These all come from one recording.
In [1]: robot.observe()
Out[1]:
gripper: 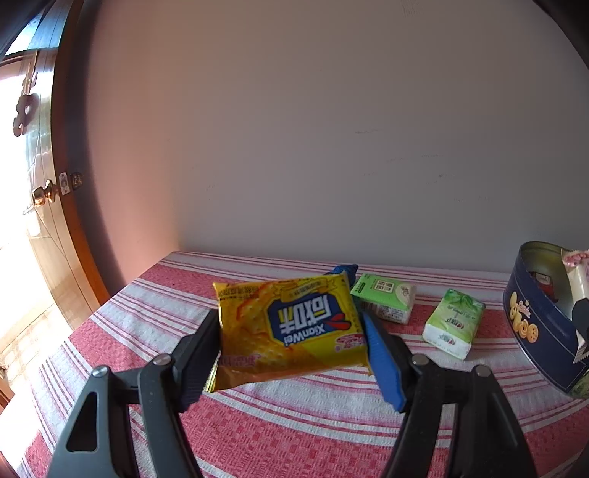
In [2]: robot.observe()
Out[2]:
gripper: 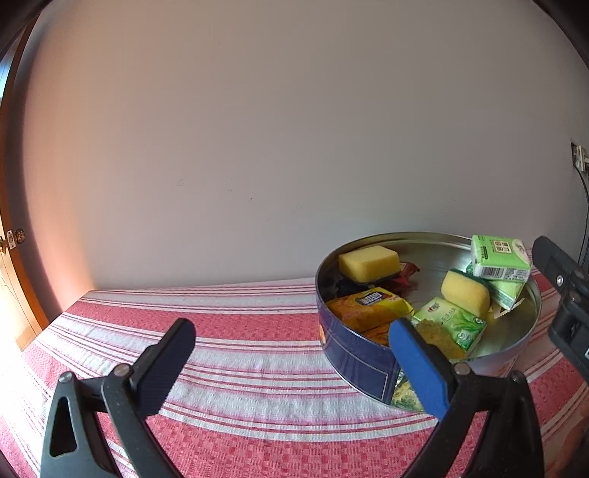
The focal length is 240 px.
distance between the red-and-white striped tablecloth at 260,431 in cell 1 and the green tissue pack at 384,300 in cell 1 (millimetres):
168
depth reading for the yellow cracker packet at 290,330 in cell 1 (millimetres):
96
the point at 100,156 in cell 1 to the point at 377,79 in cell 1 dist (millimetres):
649
